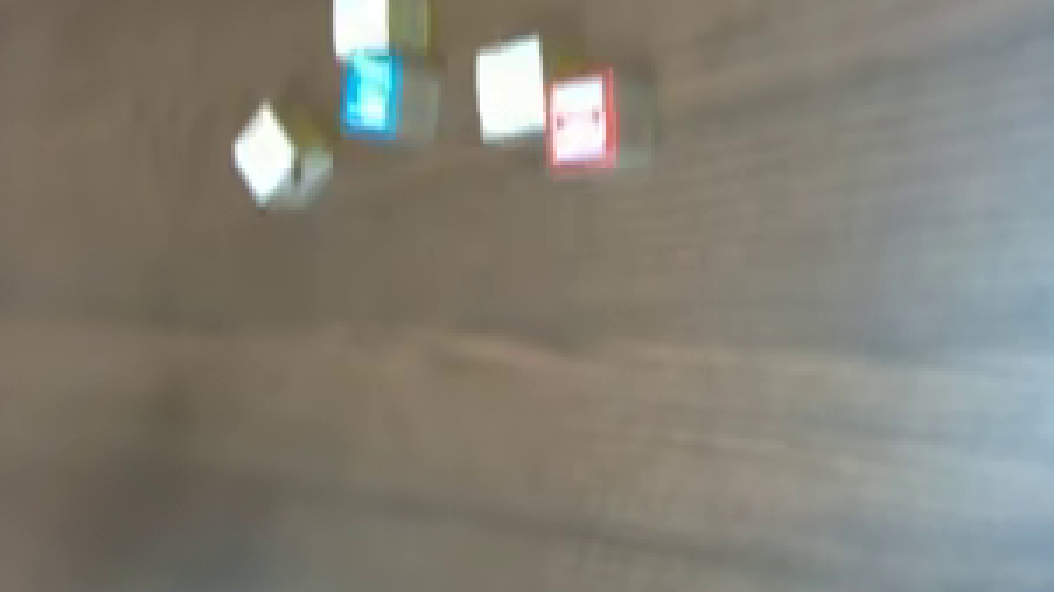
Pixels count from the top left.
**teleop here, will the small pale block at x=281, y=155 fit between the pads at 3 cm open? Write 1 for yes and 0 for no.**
0

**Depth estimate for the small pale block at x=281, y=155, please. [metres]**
Maybe 0.509 m.

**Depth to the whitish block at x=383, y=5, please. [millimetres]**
I'd estimate 469 mm.

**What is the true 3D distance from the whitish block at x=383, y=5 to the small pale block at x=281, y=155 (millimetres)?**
86 mm or so.

